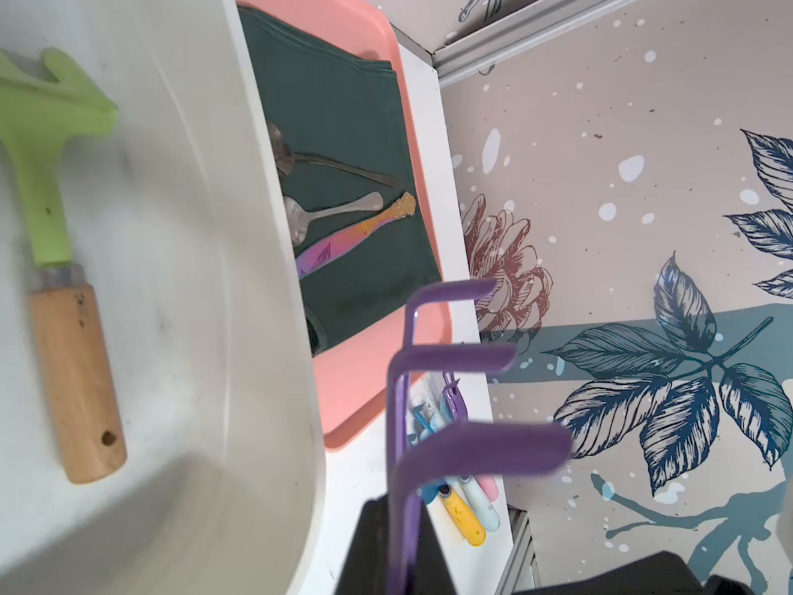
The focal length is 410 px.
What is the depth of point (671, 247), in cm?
55.5
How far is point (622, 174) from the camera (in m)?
0.572
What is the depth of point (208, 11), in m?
0.194
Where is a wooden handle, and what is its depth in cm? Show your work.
Location: (63, 309)
Edges: (59, 287), (97, 479)
Size in pixels = sqrt((97 - 59)**2 + (479 - 287)**2) = 196 px
Physical size ~ 7.8 cm
Depth = focal length * physical size / size in pixels = 410 * 7.8 / 196 = 16.3 cm
